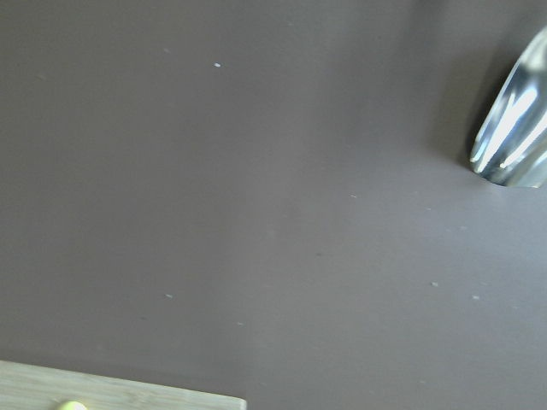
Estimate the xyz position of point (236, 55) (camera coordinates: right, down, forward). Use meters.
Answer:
(-0.032, -0.125, 0.335)

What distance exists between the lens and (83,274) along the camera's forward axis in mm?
332

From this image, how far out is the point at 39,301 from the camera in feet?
1.085

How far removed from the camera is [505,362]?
356 mm

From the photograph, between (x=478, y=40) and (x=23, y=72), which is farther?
(x=478, y=40)

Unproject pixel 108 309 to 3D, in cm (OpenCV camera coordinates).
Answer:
(-14.1, 9.0, 33.4)

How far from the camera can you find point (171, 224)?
335mm

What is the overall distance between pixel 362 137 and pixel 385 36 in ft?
0.295

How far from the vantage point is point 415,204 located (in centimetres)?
34.7

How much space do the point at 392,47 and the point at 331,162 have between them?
11.3cm

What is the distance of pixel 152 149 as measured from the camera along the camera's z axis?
33.2 centimetres

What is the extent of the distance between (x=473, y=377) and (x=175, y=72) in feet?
1.231

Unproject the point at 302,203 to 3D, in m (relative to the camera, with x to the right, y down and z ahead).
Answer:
(0.025, 0.000, 0.341)

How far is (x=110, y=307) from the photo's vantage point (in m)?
0.334

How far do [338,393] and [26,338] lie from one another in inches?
10.69

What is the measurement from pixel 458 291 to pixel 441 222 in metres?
0.064

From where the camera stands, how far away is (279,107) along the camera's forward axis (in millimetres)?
338

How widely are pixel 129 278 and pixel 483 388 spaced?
1.078ft

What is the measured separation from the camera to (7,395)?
12.35 inches
